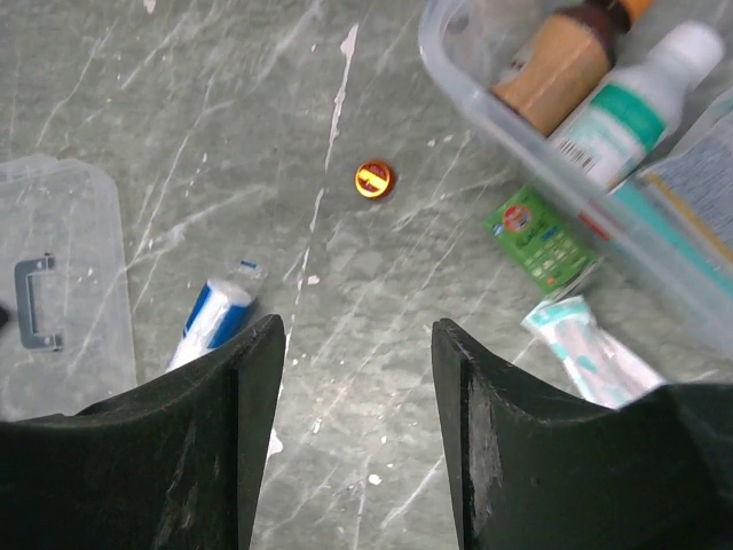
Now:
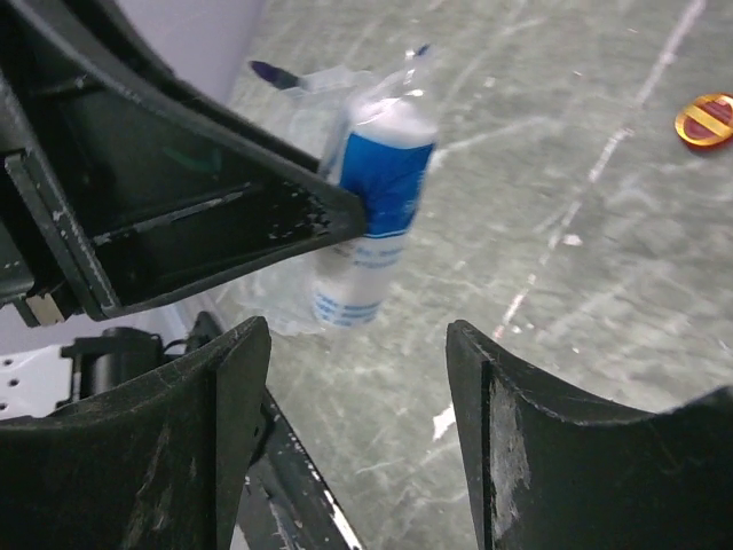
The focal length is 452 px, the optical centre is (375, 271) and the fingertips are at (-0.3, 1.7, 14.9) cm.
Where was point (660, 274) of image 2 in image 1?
[377, 290]
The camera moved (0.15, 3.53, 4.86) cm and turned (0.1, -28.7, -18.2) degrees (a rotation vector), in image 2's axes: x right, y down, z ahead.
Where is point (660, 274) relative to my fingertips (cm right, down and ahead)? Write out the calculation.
In image 1: (377, 290)
Lens distortion: small
Corrected for the turn = (377, 290) rotated by (-0.1, 28.7, 18.2) degrees = (613, 333)
Parallax in y = 333 - 274 = 59 px
Pixels from centre = 333 - 271 = 62 px
Depth = (focal length * move down - pixels from centre * move ahead) / parallax = (452 * 3.53 - 62 * 4.86) / 59 = (1595.56 - 301.32) / 59 = 1294.24 / 59 = 21.9 cm
Right of the camera ≈ 14.0 cm
Down from the camera ≈ 0.1 cm
From the fingertips = (right, down, depth) - fingertips = (14.0, 0.1, 21.9) - (-0.3, 1.7, 14.9) = (14.3, -1.6, 7.0) cm
Between the fingers? no
